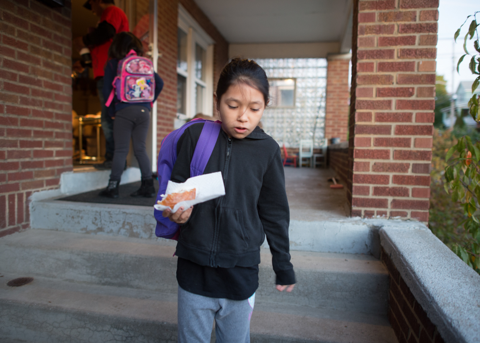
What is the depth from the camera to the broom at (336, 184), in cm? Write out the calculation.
Edges: (329, 185), (343, 185)
Actual span across the line of sight ≈ 18.3 cm
Apparent span = 343 - 329 = 14 px
Focal length ≈ 300 px
Distance from the camera = focal length * actual span / apparent span = 300 * 18.3 / 14 = 392.1 cm
